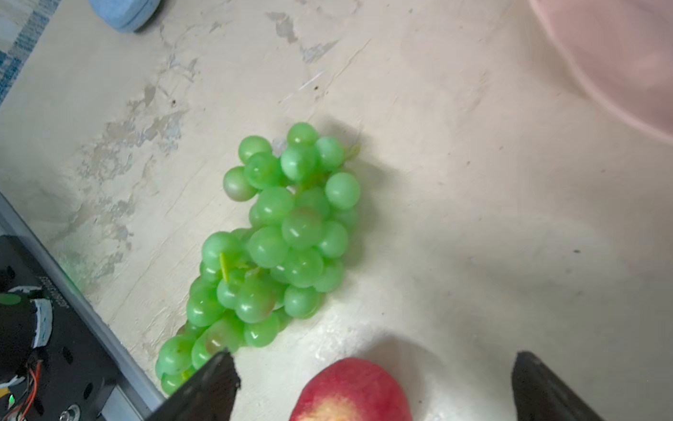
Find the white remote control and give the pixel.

I can't find the white remote control in this picture.

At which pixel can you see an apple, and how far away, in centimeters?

349,420, 13.6 cm

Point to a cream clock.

I don't see any cream clock in this image.

